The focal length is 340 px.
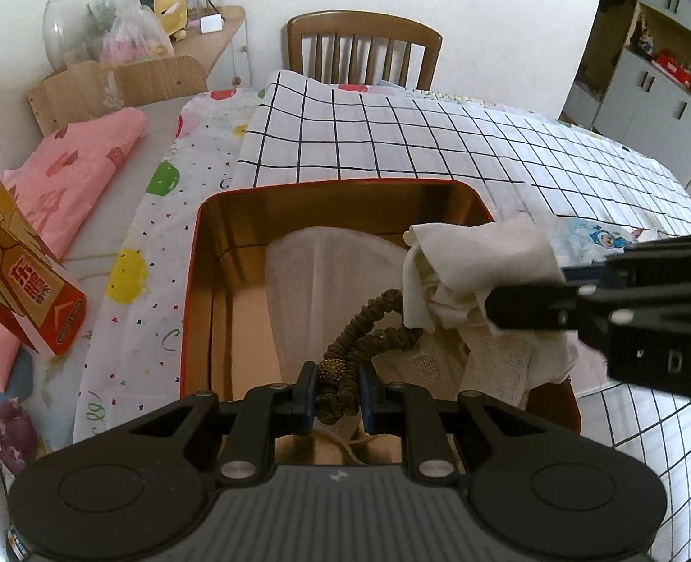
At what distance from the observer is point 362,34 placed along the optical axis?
2.633 feet

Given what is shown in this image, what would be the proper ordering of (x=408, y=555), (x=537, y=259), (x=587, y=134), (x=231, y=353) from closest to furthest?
(x=408, y=555), (x=537, y=259), (x=231, y=353), (x=587, y=134)

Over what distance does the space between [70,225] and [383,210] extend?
0.29 metres

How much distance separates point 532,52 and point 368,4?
0.64m

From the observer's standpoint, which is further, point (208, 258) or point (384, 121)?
point (384, 121)

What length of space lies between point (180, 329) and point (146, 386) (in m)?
0.05

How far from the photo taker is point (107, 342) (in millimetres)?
192

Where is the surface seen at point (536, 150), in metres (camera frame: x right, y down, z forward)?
(0.262, -0.180, 0.387)

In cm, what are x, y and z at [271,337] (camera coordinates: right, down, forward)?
(-4.7, 3.6, 21.0)

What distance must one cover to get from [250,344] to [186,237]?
0.12 meters

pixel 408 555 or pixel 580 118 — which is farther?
pixel 580 118

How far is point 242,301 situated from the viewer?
223 millimetres

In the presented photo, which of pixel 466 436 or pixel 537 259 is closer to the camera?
pixel 466 436

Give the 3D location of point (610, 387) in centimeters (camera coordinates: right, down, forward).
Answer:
(21.2, 8.3, 19.7)

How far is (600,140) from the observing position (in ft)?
1.53

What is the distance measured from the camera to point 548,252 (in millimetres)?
112

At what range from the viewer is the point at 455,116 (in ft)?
1.34

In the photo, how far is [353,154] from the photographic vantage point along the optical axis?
33.0 centimetres

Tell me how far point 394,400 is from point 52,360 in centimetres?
25.2

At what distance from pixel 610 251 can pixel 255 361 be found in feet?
1.02

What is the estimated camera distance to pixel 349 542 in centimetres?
4.0

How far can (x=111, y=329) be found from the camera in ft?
0.65

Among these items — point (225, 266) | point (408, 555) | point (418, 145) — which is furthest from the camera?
point (418, 145)
